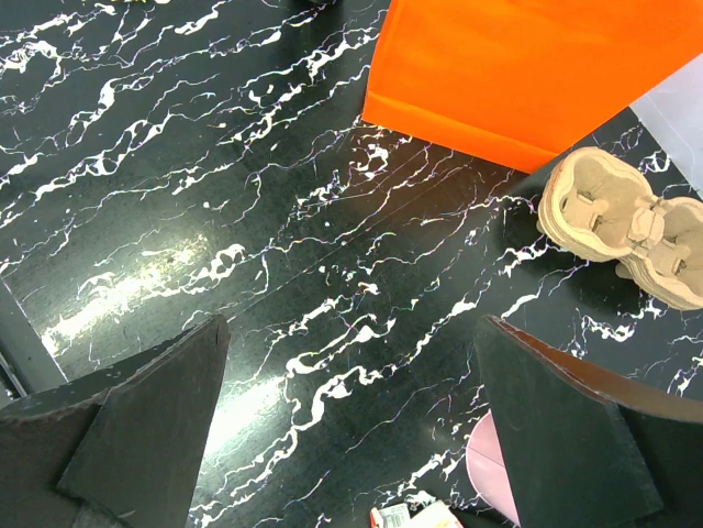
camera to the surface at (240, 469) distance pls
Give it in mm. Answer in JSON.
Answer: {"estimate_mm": 405}
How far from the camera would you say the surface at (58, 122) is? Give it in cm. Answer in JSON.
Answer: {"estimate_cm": 44}
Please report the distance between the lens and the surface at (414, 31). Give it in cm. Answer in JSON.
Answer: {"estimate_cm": 33}
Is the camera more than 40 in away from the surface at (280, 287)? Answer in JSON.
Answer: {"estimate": false}
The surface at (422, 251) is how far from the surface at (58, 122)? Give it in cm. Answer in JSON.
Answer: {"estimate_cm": 40}
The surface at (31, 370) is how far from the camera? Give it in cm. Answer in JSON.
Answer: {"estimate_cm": 40}
